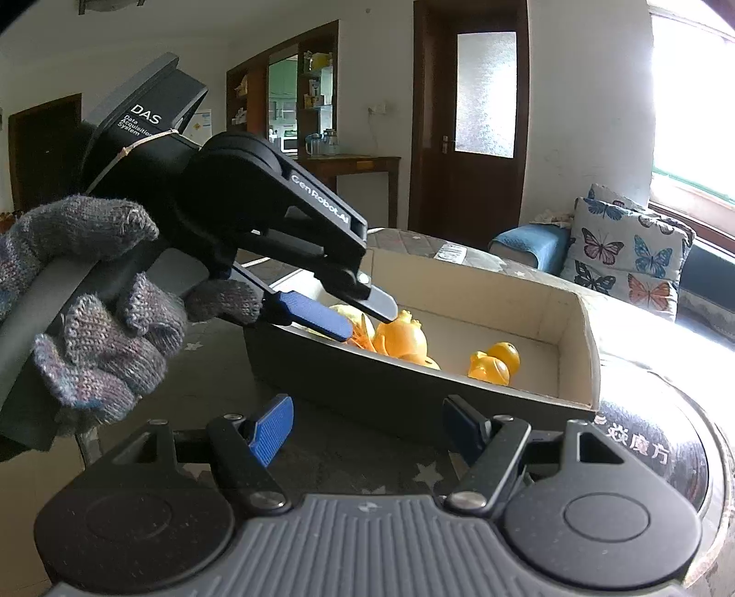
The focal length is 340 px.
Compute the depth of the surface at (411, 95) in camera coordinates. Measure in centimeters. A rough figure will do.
209 centimeters.
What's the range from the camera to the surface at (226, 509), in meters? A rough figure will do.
0.05 meters.
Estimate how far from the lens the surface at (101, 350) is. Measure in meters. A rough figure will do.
0.09 meters.
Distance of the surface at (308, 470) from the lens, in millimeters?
214 millimeters.
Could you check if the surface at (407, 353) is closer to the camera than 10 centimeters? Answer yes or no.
No.
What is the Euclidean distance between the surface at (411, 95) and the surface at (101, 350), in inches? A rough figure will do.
103 inches.
